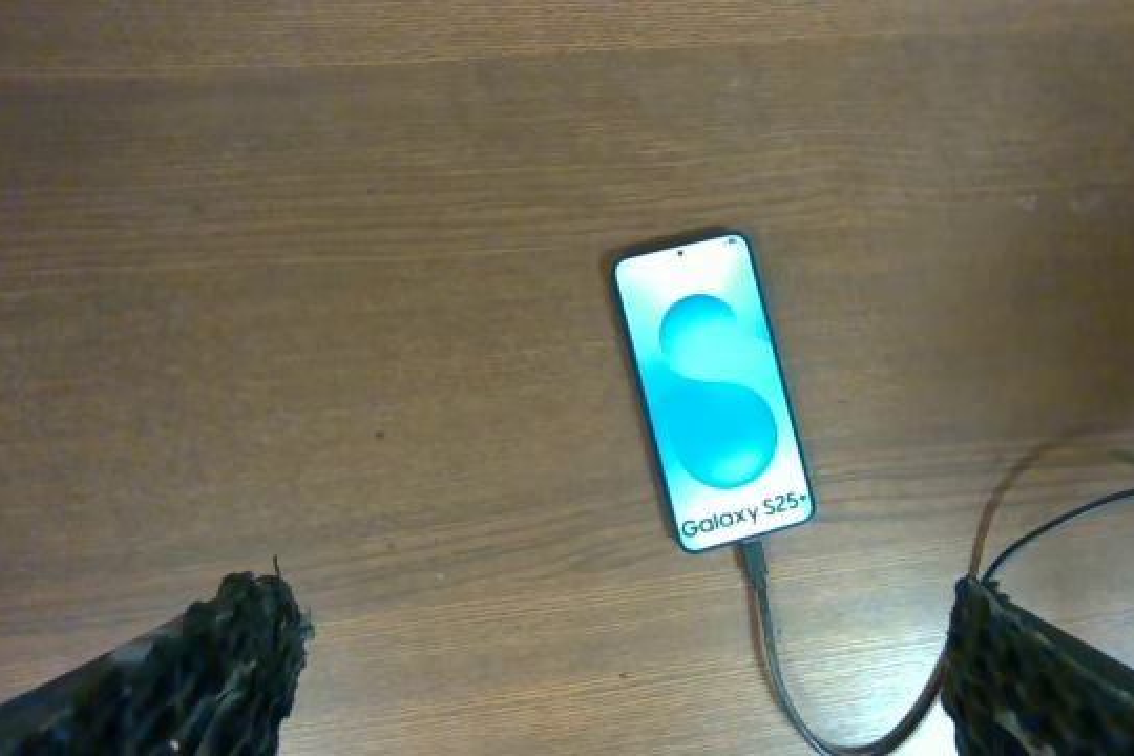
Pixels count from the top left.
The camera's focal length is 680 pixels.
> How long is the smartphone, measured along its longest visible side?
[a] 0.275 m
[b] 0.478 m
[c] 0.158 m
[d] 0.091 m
c
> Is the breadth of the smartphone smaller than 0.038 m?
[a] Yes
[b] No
b
